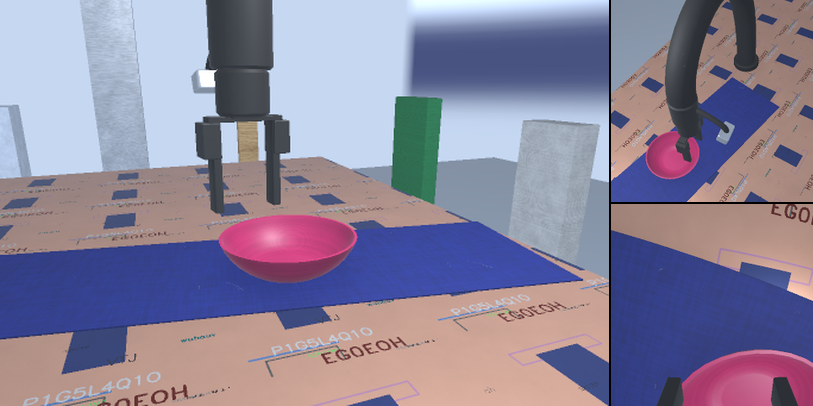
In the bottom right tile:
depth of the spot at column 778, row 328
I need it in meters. 0.202 meters
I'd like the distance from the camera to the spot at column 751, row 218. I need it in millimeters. 180 millimeters
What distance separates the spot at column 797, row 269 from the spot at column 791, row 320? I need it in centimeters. 4.7 centimeters
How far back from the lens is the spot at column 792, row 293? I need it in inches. 7.6 inches
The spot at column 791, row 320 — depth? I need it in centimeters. 19.9 centimeters
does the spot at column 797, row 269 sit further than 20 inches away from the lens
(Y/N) N
